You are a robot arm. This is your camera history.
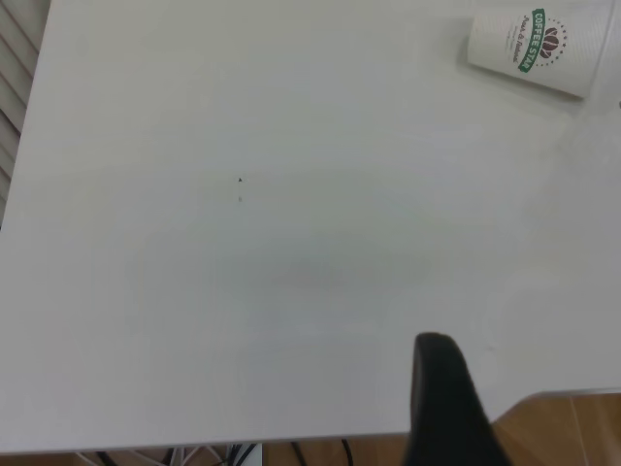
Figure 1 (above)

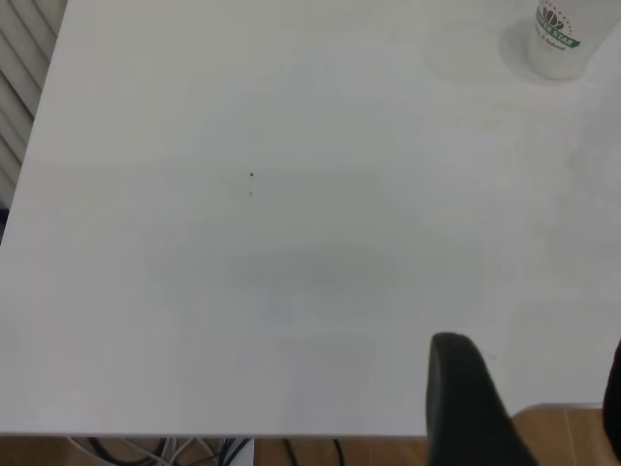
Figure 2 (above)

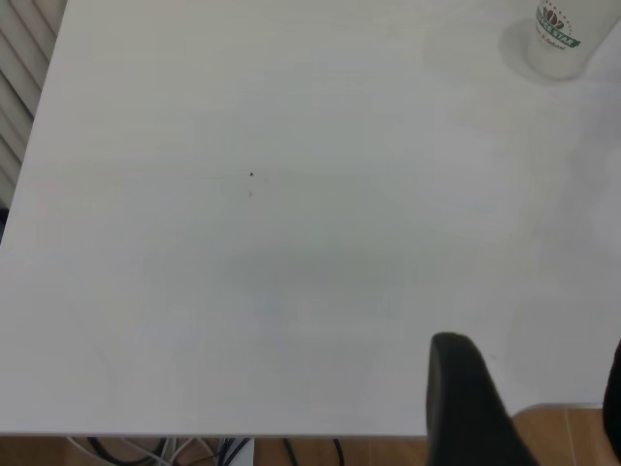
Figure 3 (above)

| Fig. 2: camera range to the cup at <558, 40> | 56 cm |
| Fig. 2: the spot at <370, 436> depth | 48 cm |
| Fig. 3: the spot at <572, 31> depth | 54 cm |
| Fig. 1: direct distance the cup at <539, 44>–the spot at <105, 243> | 44 cm |
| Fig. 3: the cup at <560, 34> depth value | 55 cm |
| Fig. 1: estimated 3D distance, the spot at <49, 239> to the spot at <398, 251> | 32 cm |
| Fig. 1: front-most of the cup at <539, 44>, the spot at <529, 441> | the cup at <539, 44> |
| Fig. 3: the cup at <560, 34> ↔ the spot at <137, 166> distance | 41 cm |
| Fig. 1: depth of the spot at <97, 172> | 58 cm |
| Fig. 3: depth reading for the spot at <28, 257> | 54 cm |
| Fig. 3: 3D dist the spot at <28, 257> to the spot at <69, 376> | 12 cm |
